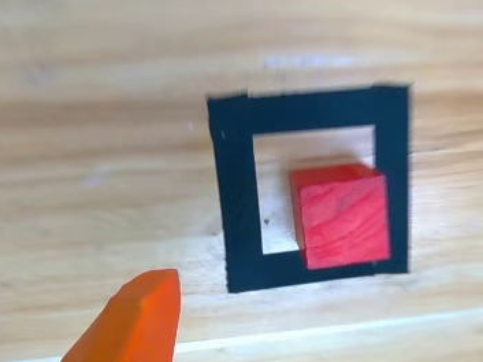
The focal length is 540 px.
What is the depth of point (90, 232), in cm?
27.5
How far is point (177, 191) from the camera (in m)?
0.274
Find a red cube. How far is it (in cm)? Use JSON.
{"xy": [340, 202], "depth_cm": 24.5}
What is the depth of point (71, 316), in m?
0.287
